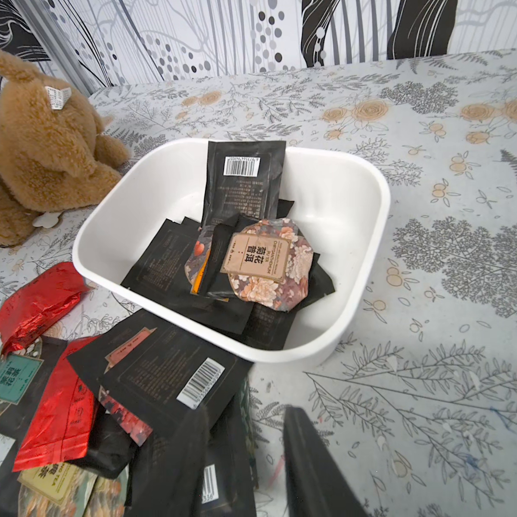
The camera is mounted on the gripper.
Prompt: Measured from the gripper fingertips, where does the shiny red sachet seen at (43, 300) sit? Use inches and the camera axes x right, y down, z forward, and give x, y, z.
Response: -7.9, -0.5, 7.6

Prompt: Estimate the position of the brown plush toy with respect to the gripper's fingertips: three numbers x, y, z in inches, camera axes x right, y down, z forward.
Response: -9.3, -6.0, 9.7

